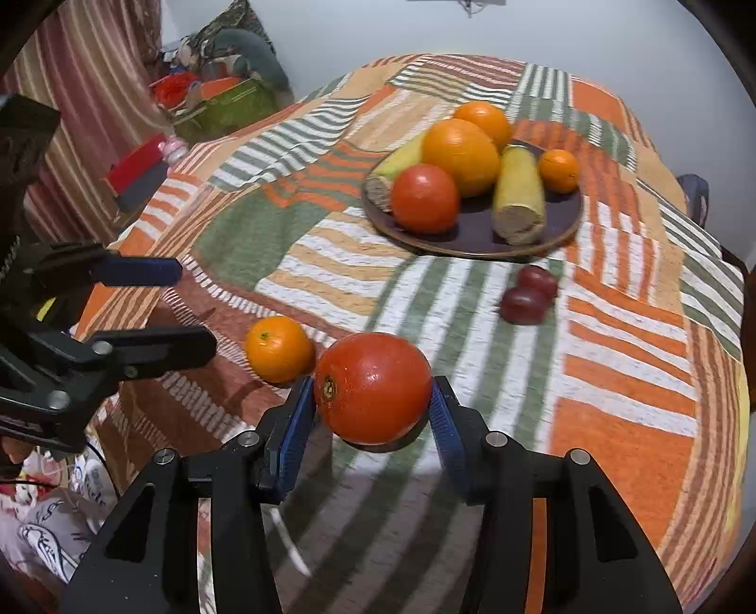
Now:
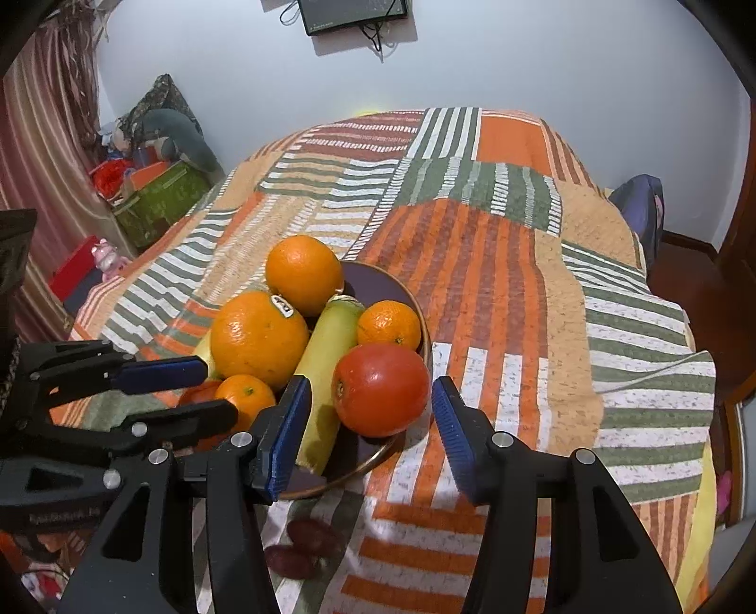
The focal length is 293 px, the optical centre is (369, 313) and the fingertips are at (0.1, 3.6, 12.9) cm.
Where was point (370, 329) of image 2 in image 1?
[554, 162]
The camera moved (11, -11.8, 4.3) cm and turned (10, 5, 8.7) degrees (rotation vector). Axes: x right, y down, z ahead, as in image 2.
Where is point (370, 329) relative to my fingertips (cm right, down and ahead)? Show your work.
In image 1: (554, 162)
Lens distortion: too large to triangulate
Depth by eye ≈ 16.2 cm
Right of the camera = (x − centre x) × depth ÷ focal length = (370 − 369) × 16.2 ÷ 293 = 0.1 cm
Down from the camera = (y − centre y) × depth ÷ focal length = (329 − 313) × 16.2 ÷ 293 = 0.9 cm
From the fingertips = (right, down, depth) − fingertips = (0.1, 0.9, 16.2) − (0.1, 3.6, 12.9) = (0.0, -2.7, 3.3) cm
Between the fingers? no
